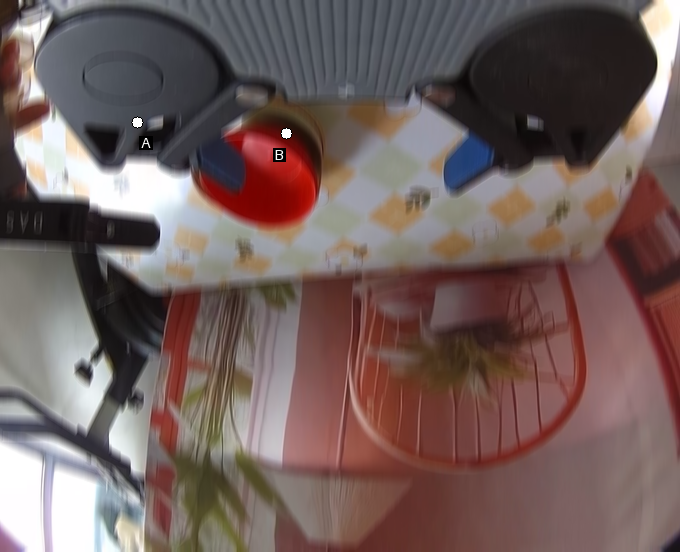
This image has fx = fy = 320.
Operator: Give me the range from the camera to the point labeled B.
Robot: 25.3 centimeters
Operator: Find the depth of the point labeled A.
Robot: 6.1 centimeters
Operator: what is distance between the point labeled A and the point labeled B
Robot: 20.6 centimeters
